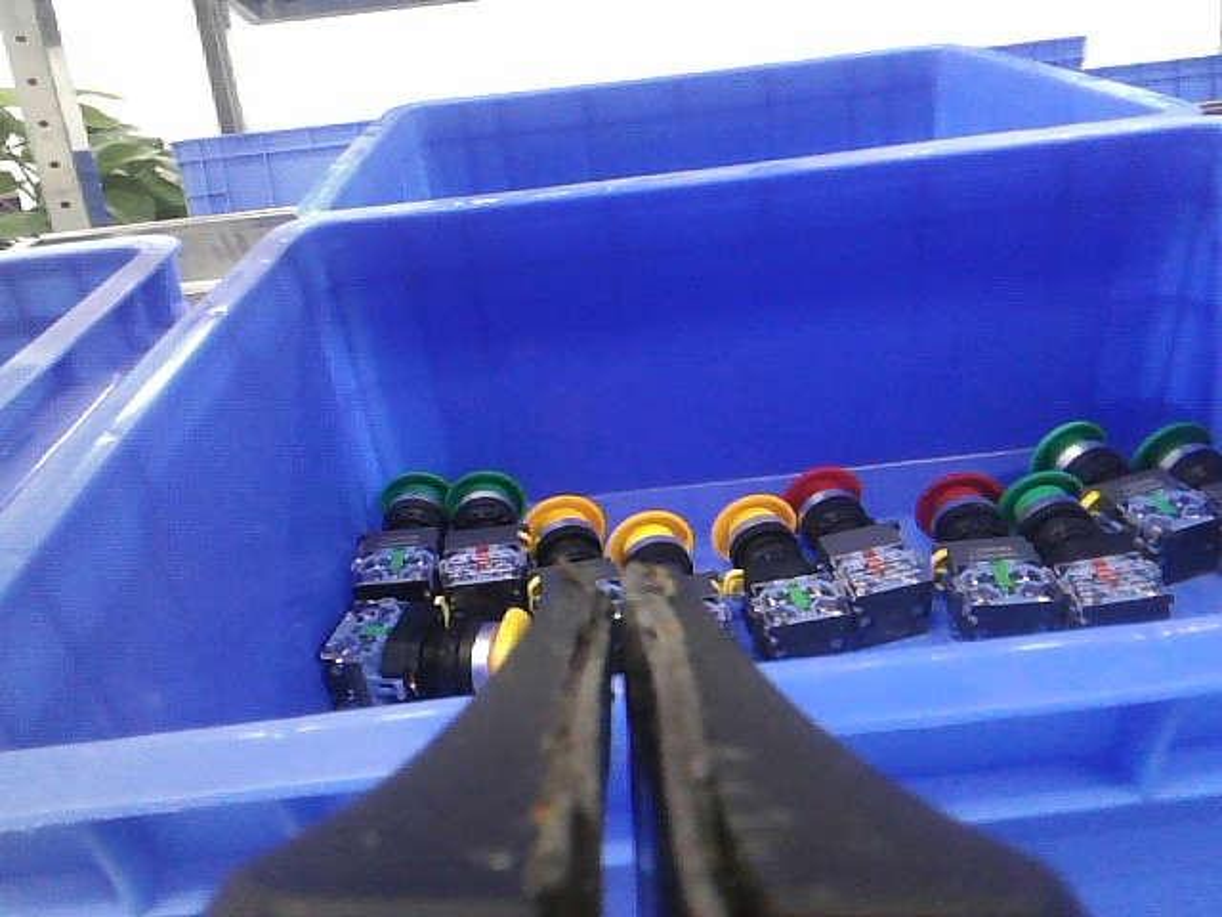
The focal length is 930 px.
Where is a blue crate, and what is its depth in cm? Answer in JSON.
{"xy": [493, 144], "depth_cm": 72.7}
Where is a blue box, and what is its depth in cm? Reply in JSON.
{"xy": [235, 172], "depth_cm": 144.0}
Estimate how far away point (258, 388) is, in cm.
33.5
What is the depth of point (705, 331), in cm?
44.3
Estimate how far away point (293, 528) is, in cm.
35.0
